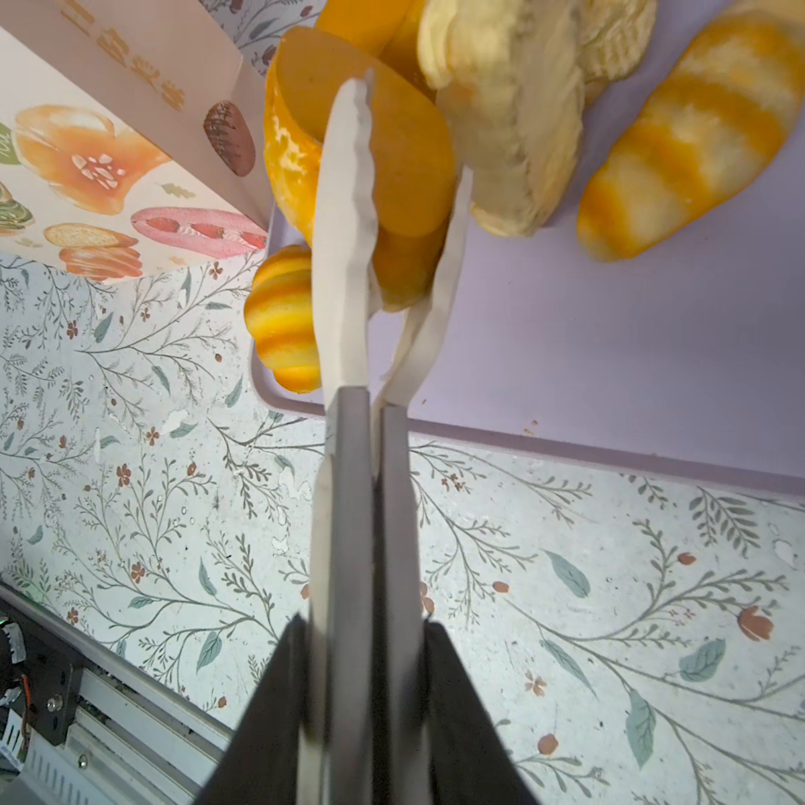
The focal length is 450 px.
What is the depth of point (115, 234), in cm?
33.8
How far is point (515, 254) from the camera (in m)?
0.255
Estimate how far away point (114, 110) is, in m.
0.241
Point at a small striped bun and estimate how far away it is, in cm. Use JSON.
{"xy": [280, 303], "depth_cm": 27.0}
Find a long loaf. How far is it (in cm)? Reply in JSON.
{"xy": [714, 124], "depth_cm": 18.8}
